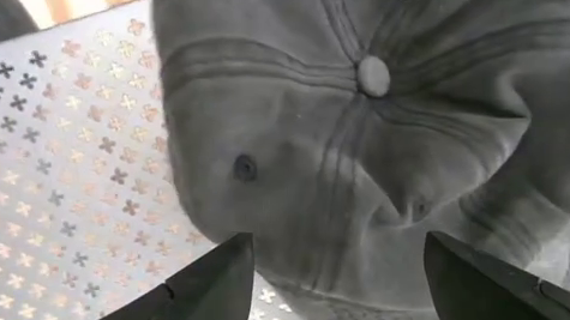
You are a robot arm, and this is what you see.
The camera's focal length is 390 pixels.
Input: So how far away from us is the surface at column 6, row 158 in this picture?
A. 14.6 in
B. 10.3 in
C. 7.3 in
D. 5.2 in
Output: C
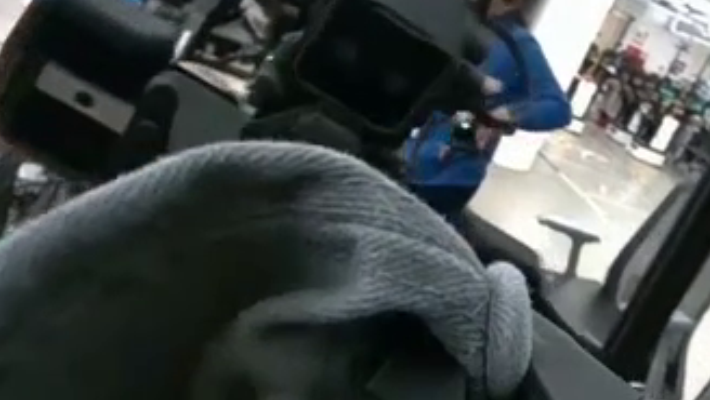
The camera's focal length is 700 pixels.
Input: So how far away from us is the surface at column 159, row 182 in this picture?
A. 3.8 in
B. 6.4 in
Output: A
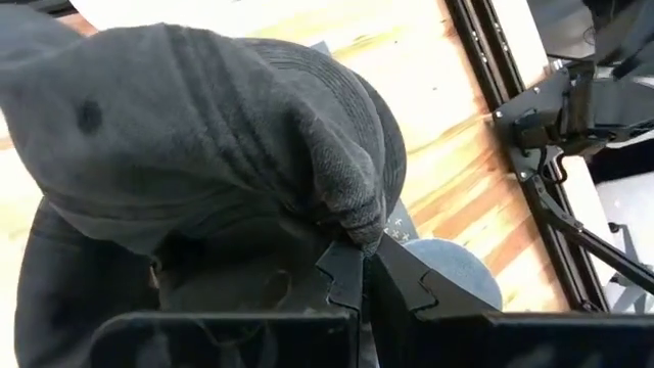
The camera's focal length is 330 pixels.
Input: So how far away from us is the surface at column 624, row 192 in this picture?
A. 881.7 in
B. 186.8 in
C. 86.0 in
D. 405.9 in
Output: C
